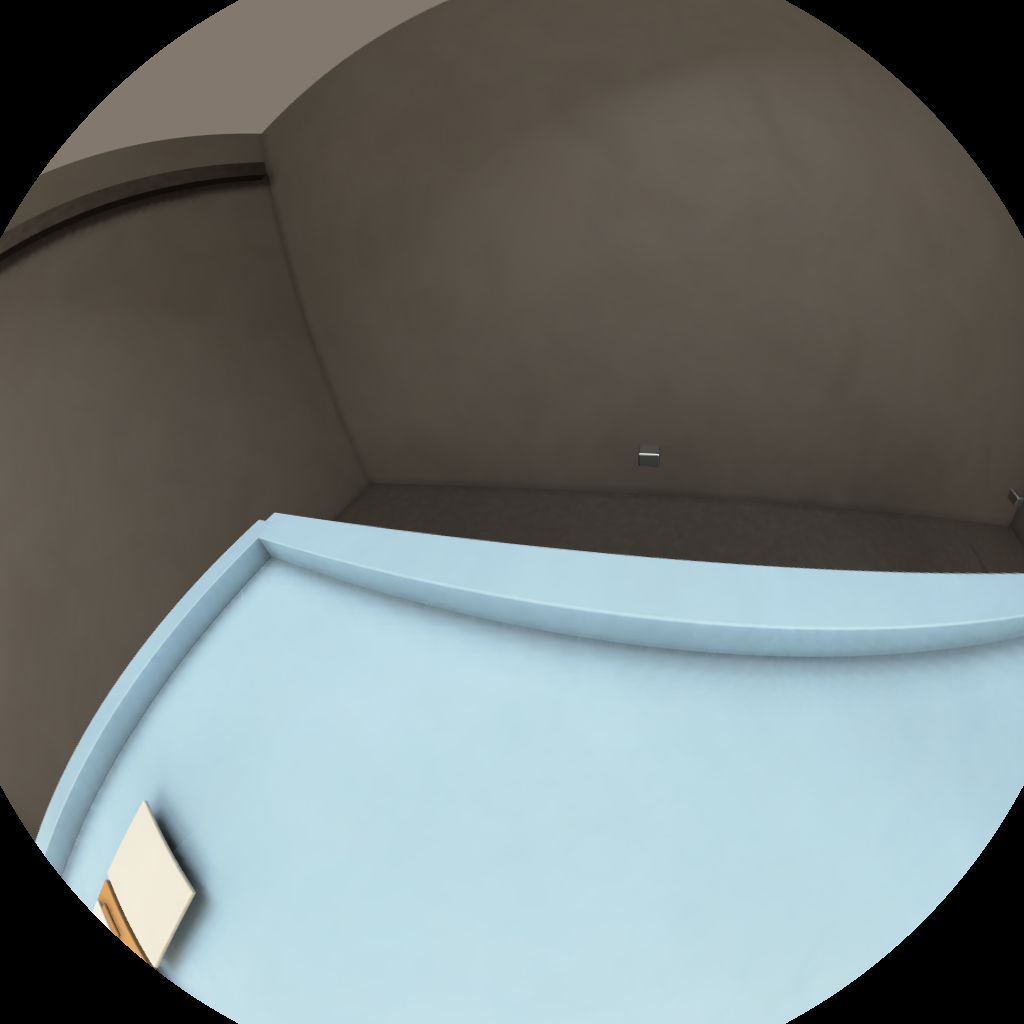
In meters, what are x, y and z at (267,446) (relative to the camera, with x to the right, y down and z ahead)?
(-1.290, -0.346, 1.512)

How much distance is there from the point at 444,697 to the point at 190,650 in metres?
0.336

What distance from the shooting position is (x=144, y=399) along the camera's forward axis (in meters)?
0.844

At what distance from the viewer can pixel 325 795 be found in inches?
5.73

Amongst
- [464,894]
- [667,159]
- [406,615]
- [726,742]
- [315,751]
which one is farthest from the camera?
[667,159]

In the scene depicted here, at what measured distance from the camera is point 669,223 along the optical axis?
819mm

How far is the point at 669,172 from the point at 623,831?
58.84 inches

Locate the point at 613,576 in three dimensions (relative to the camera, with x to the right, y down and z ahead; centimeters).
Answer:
(6.4, 4.1, 21.2)

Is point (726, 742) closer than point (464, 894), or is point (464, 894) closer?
point (464, 894)

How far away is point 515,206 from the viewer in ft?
3.127

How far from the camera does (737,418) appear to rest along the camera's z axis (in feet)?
3.803

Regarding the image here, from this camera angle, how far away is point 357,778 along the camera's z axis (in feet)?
0.514

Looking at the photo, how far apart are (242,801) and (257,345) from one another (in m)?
1.978

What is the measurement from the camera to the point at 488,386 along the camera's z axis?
4.935 feet

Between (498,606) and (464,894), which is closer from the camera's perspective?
(464,894)

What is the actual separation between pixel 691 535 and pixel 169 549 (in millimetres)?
2272

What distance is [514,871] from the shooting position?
0.106 m

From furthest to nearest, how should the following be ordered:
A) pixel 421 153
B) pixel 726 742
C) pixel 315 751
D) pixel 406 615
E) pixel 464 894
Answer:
pixel 421 153, pixel 406 615, pixel 315 751, pixel 726 742, pixel 464 894

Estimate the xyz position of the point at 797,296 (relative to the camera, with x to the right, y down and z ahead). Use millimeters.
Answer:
(1007, -760, 771)

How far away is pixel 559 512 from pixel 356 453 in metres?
1.400

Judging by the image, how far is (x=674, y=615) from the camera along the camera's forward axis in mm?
178

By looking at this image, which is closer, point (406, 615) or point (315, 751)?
point (315, 751)

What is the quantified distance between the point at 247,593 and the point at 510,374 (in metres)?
1.338
